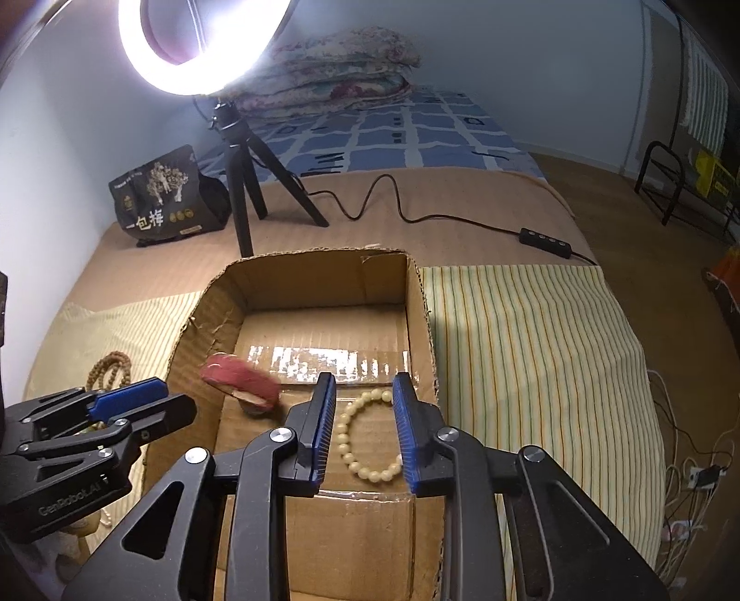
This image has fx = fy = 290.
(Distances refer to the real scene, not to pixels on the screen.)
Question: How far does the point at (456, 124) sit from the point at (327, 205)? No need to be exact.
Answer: 0.56 m

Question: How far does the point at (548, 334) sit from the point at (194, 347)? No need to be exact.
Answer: 0.29 m

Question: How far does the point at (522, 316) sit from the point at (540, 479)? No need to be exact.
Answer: 0.20 m

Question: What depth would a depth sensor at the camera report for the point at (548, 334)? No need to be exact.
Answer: 0.21 m

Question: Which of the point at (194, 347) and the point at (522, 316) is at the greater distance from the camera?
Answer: the point at (522, 316)

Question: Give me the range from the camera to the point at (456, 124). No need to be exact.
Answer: 0.66 m

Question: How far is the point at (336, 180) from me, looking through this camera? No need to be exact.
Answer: 0.43 m

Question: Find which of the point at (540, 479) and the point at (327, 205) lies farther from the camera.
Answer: the point at (327, 205)

